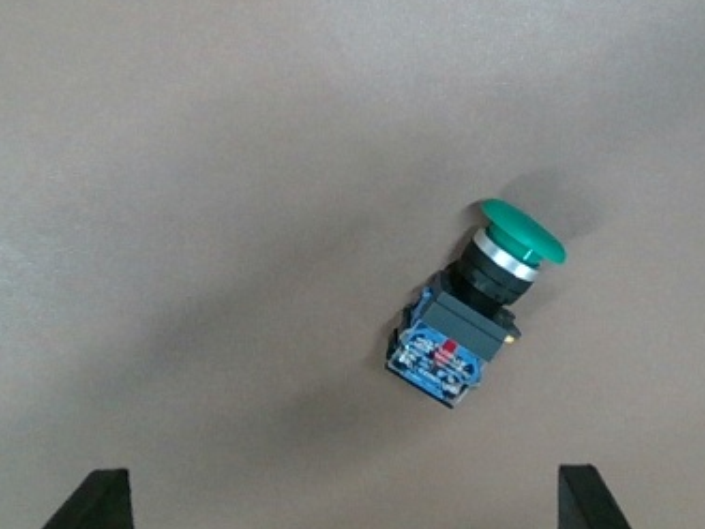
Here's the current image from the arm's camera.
1. In the approach direction, what's the distance between the fingertips and the button seen at [471, 308]?
0.117 m
